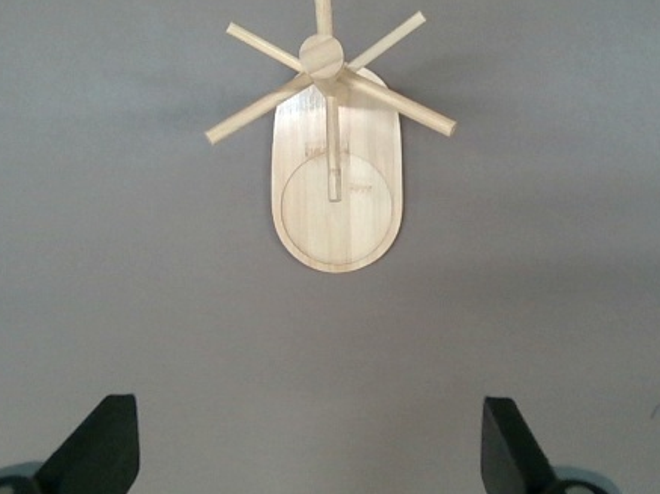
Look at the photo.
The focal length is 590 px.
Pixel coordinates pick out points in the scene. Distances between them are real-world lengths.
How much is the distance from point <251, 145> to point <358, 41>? About 15.6 cm.
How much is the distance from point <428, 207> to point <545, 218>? About 12.7 cm.
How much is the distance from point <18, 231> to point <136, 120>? About 18.1 cm.
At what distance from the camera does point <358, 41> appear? About 59.4 cm.
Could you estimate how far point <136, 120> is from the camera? About 61.7 cm.
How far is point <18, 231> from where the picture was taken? About 64.5 cm.
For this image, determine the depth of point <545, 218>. About 62.0 cm.
